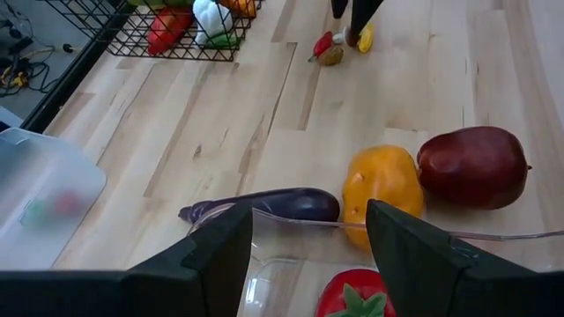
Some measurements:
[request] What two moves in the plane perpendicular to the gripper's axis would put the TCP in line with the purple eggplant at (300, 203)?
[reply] right 0.004 m / down 0.067 m
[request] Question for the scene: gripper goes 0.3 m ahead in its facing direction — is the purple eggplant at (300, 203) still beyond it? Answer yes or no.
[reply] no
